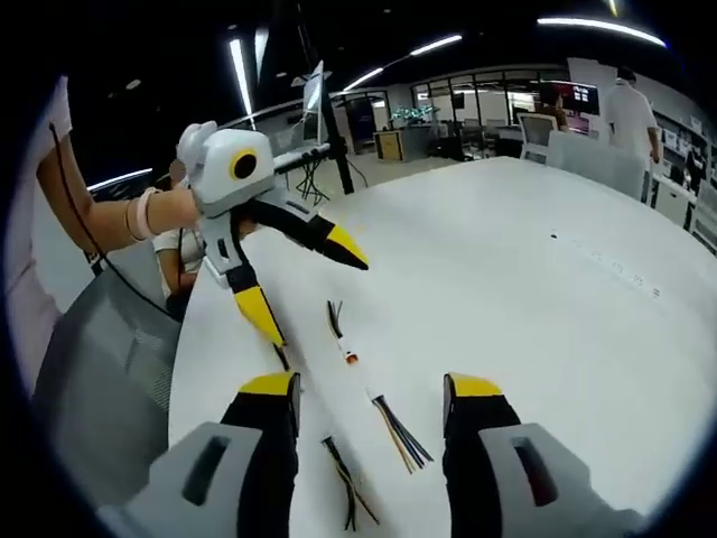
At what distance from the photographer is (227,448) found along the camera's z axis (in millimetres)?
44

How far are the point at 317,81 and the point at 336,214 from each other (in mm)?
402

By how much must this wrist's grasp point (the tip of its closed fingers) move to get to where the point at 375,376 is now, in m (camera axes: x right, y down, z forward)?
(-0.003, 0.035, 0.064)

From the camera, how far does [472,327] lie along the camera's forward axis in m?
0.210

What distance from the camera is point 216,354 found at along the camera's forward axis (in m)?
0.240

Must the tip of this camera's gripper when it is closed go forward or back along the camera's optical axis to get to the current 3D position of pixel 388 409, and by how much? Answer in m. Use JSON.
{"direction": "forward", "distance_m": 0.034}

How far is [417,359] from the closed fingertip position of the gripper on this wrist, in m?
0.080

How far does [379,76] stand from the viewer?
4.621 metres

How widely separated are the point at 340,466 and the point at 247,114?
699.2cm

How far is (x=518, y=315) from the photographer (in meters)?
0.205

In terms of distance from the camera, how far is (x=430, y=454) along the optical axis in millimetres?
125

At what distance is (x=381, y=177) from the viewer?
3.746 metres

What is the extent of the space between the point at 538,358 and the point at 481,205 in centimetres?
35.9

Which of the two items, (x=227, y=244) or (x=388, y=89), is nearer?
(x=227, y=244)

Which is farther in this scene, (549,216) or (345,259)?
(549,216)

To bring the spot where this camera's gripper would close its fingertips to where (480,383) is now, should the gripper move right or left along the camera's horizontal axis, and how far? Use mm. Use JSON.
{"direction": "right", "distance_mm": 42}

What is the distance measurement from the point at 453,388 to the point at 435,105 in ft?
20.573

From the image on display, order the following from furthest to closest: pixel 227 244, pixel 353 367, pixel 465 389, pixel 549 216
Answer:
1. pixel 549 216
2. pixel 353 367
3. pixel 227 244
4. pixel 465 389

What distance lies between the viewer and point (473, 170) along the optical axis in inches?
26.35

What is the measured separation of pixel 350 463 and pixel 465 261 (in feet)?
0.880

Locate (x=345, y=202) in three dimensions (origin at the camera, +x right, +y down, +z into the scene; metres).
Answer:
(-0.054, -0.182, 0.598)

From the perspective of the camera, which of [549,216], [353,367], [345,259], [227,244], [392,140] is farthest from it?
[392,140]

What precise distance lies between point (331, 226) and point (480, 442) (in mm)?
210

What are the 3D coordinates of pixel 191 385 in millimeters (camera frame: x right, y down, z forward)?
(-212, 136, 203)

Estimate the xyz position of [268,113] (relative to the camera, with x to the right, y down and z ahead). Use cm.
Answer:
(-260.9, -421.1, 486.1)

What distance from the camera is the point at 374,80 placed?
4.723 m

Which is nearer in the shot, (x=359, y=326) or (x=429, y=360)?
(x=429, y=360)
